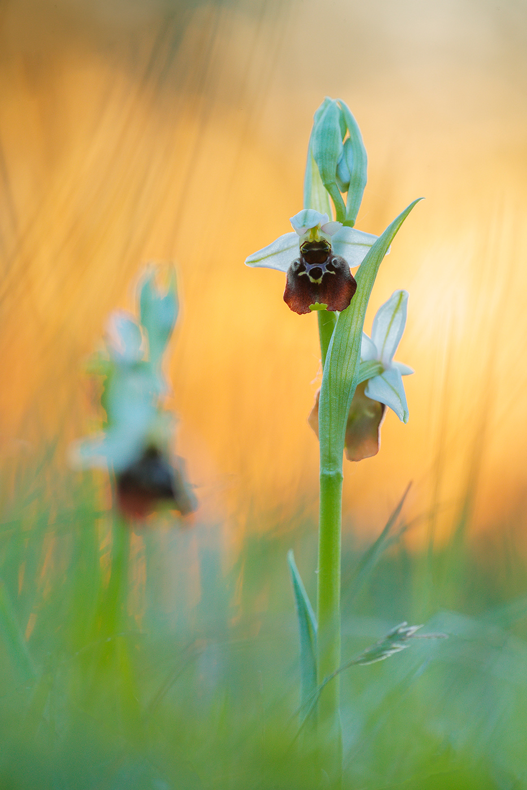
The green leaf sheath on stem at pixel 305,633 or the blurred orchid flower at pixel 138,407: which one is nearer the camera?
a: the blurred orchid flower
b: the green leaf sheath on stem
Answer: b
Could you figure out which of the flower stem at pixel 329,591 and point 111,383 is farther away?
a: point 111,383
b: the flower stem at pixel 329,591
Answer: a
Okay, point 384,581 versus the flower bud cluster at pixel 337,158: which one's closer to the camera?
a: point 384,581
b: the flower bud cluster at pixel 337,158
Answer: b
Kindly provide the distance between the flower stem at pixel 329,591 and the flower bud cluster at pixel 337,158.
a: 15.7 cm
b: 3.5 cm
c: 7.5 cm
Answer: c
